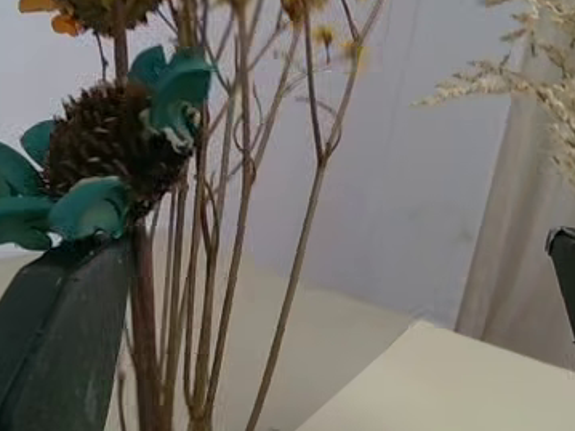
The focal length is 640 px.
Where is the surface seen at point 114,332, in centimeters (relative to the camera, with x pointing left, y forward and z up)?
(2.5, 9.1, -1.7)

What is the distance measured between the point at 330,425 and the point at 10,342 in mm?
433

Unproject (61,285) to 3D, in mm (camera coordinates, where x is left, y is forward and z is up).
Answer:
(27, 74, -8)

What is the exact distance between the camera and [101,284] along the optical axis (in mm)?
85

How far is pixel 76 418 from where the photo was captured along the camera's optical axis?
0.244 ft

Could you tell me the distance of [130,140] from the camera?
0.10 metres

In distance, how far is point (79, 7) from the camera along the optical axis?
5.02 inches

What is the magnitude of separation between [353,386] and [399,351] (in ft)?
0.41

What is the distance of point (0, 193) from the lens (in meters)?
0.10

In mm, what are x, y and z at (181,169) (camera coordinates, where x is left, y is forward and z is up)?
(18, 109, 8)

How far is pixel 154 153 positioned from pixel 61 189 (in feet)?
0.05

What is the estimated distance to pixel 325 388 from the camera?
533 mm

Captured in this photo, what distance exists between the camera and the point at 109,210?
0.09 metres

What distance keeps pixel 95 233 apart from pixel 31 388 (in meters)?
0.03

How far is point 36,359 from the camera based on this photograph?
64mm

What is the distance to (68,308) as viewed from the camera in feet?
0.24
